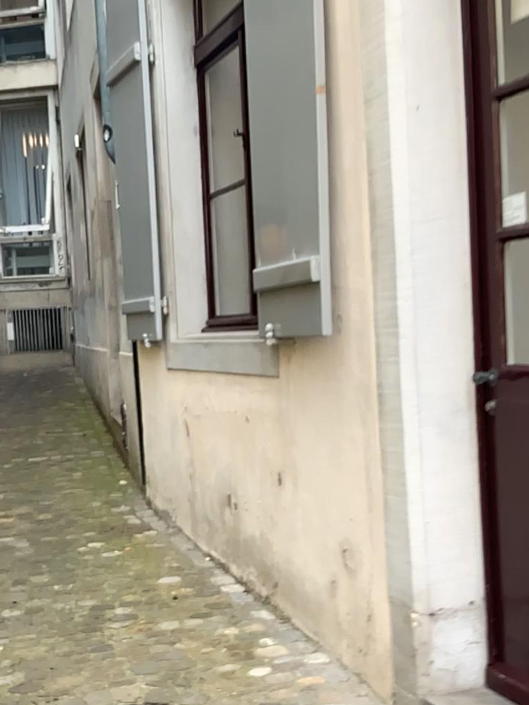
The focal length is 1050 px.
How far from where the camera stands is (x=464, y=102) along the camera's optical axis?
2.85 metres

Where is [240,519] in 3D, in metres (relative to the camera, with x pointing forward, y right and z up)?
(4.24, -0.10, -0.68)

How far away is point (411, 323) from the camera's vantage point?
113 inches

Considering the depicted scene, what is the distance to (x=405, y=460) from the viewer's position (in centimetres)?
289

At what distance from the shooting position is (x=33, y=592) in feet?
13.6

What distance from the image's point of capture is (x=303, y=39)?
3.21 m

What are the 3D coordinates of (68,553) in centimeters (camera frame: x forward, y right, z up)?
(467, -89, -92)

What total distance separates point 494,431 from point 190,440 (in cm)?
217

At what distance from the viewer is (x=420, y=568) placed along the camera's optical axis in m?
2.90

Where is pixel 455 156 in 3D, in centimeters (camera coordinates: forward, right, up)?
(286, 50, 52)

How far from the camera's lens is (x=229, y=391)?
4227 mm

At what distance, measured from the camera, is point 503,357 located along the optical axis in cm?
289

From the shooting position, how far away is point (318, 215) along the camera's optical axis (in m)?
3.13
